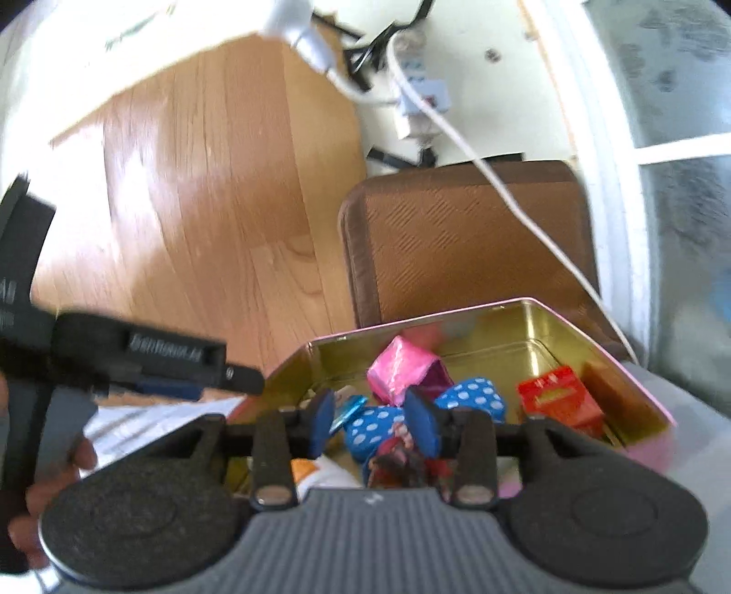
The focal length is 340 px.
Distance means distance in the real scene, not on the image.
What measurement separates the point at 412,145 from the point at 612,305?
0.387 m

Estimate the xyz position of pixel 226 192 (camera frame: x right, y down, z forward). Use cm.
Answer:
(-19.9, -16.7, 41.0)

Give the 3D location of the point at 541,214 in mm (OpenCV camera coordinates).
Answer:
(232, -139, 415)

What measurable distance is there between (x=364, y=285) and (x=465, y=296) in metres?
0.134

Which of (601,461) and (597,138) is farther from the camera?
(597,138)

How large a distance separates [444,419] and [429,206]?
0.361 m

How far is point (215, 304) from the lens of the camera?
45.7 centimetres

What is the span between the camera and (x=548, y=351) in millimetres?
363

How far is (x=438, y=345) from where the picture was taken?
427mm

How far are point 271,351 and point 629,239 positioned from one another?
22.23 inches

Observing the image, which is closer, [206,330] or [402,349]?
[402,349]

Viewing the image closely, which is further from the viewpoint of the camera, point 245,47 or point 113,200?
point 113,200

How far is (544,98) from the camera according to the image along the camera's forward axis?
0.398 metres

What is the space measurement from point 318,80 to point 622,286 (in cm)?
53.6

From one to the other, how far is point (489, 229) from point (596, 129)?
245mm

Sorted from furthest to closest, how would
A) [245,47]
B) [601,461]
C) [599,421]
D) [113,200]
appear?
[113,200] > [245,47] > [599,421] > [601,461]

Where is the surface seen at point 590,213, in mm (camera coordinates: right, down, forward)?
(329, -155, 426)

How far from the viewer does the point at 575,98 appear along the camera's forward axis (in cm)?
36.4

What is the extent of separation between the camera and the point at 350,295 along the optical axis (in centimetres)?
46.1

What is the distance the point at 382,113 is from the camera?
1.325 ft

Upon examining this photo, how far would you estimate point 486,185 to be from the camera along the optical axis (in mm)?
406

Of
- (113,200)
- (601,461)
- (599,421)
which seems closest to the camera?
(601,461)

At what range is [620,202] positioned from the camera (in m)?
0.386
